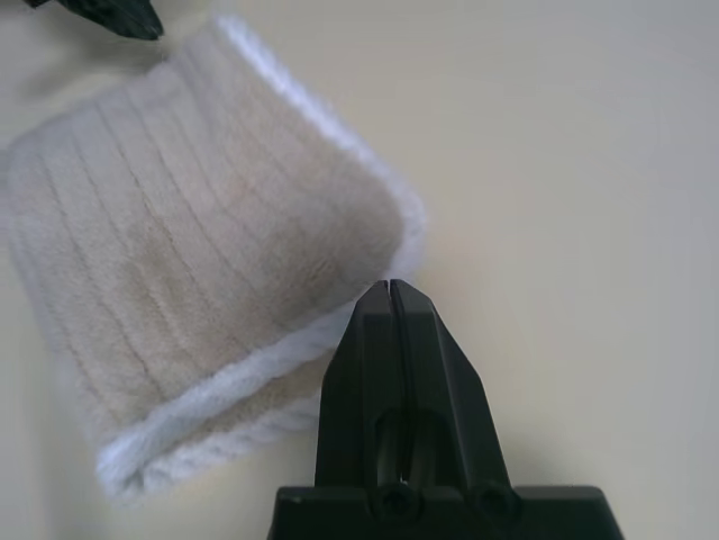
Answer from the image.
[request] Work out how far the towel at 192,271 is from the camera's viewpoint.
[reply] 17.4 cm.
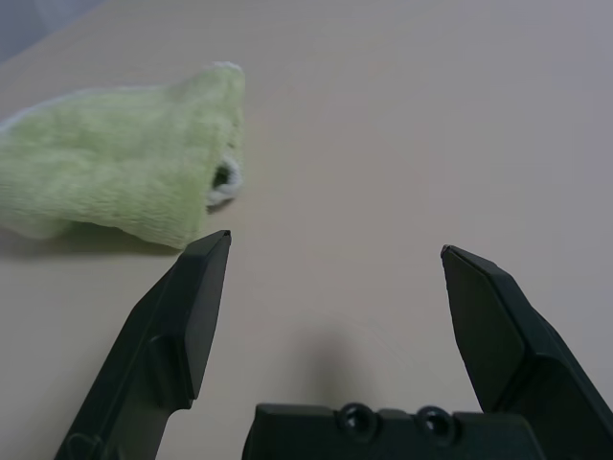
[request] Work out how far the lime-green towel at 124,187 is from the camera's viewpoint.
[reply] 18.9 cm.
